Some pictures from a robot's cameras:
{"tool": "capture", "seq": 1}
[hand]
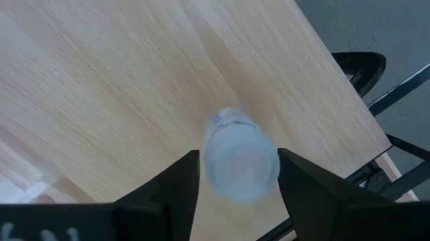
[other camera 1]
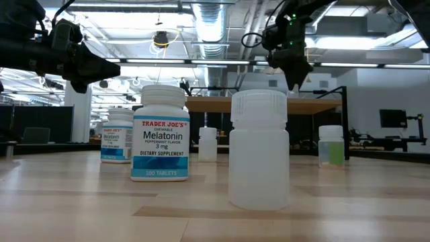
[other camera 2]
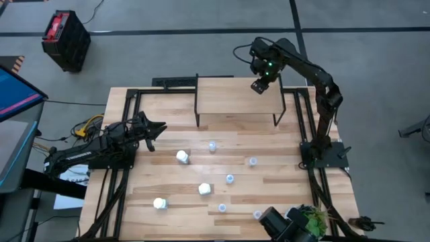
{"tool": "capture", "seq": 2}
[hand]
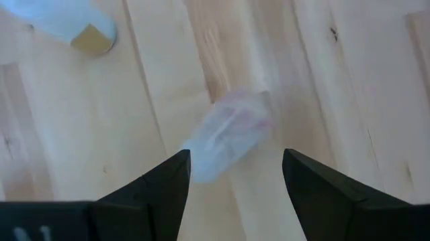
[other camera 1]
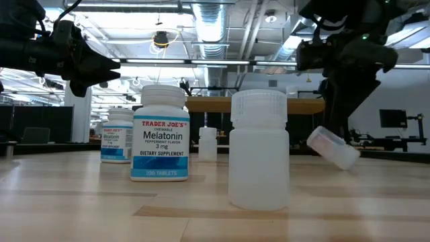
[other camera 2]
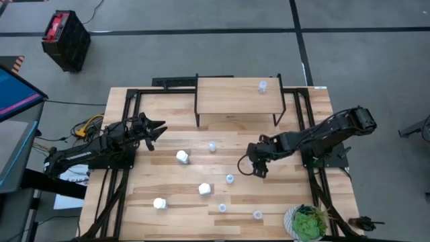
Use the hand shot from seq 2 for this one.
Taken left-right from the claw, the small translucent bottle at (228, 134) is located 0.2 cm left.
